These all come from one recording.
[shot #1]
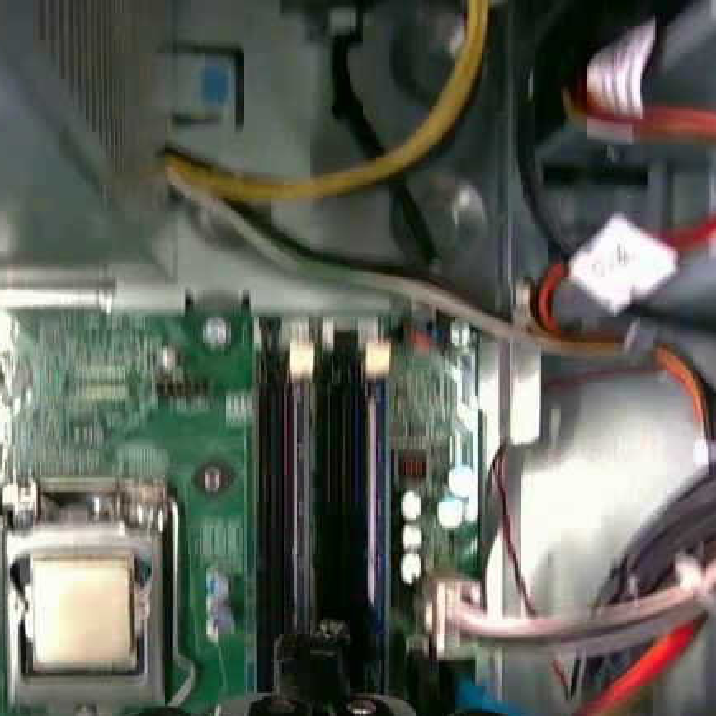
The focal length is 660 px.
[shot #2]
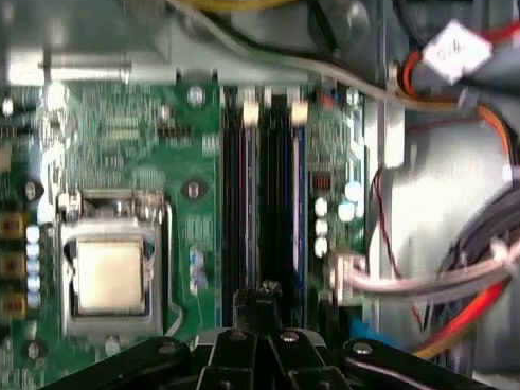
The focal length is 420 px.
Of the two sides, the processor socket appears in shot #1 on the left.
